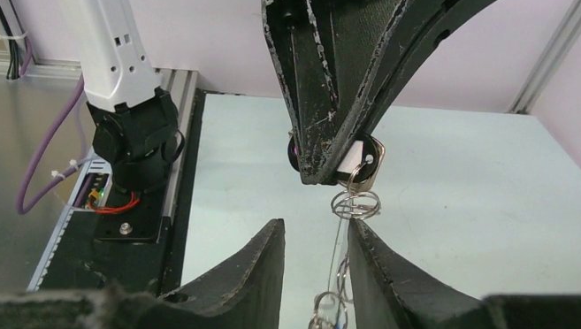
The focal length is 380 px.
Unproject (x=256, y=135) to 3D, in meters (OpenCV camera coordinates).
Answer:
(-0.056, -0.047, 0.646)

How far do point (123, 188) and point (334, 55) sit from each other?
424mm

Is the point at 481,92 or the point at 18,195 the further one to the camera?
the point at 481,92

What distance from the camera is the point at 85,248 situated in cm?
45.1

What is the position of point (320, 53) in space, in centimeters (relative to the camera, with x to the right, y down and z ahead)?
(1.3, -4.5, 15.6)

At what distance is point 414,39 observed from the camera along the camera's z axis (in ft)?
0.483

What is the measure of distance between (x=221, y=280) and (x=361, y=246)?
0.044 meters

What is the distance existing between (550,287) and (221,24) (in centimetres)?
67.6

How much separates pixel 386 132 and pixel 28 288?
56.7cm

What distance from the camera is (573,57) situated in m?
0.724

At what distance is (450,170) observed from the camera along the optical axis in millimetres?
635

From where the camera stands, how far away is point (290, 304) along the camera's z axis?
16.85 inches

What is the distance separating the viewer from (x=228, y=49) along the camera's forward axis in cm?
74.9

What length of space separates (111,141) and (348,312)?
1.060 feet

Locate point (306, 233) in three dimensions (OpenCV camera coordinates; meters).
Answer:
(0.022, 0.093, 0.504)

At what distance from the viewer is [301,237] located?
50.0cm

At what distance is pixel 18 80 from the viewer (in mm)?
688

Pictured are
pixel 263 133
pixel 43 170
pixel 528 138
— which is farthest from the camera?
pixel 528 138

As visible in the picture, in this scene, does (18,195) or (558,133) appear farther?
(558,133)

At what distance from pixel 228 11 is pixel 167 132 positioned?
336 millimetres

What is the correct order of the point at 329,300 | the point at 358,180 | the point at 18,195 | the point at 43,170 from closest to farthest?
the point at 358,180, the point at 329,300, the point at 18,195, the point at 43,170

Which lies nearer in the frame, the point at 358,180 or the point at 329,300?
the point at 358,180

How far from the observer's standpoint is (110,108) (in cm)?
40.3
